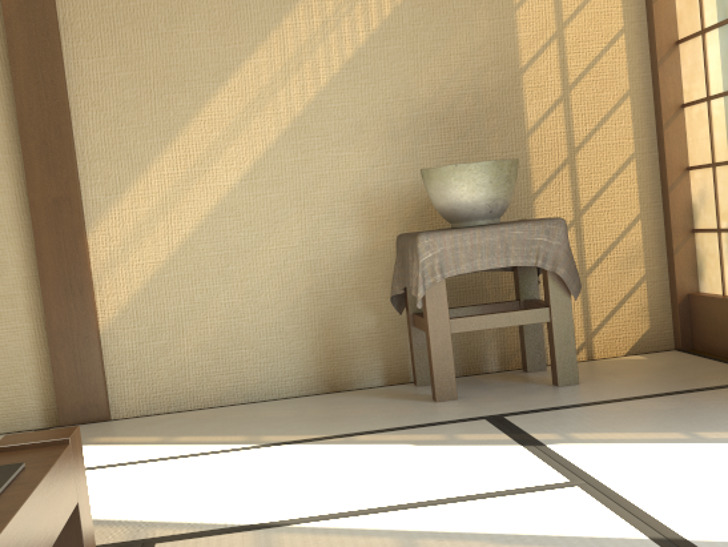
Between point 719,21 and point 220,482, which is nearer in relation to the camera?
point 220,482

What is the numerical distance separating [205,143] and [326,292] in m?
0.75

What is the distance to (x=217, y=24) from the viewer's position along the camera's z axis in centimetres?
463

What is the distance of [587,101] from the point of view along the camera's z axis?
4.80 meters

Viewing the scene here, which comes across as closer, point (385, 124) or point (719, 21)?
point (719, 21)

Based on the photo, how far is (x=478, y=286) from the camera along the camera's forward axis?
4774 mm

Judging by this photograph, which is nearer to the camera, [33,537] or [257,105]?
[33,537]

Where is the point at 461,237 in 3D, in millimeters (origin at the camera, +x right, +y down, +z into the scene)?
(335, -123, 4082)

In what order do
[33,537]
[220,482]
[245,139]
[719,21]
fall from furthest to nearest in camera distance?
1. [245,139]
2. [719,21]
3. [220,482]
4. [33,537]

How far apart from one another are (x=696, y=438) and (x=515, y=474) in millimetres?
530

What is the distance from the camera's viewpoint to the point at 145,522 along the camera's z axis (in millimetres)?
2788

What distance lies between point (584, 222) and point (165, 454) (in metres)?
2.05

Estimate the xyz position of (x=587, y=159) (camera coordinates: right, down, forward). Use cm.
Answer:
(90, -46, 481)

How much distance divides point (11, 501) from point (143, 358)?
312 cm

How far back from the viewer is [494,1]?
475cm

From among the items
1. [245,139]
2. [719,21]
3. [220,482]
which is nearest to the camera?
[220,482]

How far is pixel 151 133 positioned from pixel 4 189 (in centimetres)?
60

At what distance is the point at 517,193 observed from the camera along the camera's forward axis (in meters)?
4.78

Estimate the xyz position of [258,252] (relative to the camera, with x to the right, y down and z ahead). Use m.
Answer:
(-0.42, -0.08, 4.67)

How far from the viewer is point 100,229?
15.1 feet

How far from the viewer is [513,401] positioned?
396cm

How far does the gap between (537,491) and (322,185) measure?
7.42 feet

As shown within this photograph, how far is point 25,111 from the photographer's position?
14.7 feet
